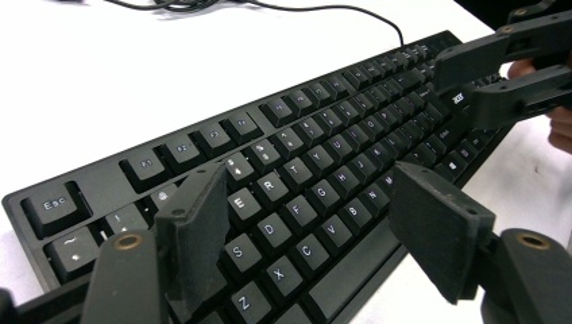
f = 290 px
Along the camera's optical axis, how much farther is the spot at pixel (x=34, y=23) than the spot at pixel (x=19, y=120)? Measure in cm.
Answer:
3.8 centimeters.
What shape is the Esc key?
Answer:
Roughly square
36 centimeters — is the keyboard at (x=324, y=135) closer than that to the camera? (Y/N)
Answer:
Y.
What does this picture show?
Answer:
It shows a black keyboard on a white surface, seen from behind the dark fingers of a gripper.
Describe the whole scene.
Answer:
A black computer keyboard with white lettering lies at an angle on a white surface, with its cable running off behind it. Dark gripper fingers reach in from the bottom of the view. At the right, another dark gripper-like part is in view, with part of a person's hand beside it.
